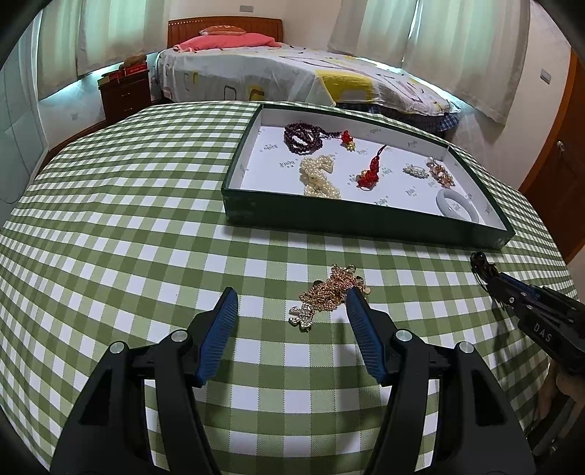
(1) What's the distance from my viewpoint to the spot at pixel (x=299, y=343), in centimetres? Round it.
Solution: 12
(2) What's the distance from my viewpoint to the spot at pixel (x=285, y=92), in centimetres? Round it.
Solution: 51
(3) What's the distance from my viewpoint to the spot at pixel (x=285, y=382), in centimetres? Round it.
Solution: 11
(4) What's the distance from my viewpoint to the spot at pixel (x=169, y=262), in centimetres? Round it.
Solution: 15
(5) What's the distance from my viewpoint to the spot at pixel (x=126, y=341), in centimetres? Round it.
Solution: 10
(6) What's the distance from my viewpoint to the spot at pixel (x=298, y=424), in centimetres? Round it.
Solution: 9
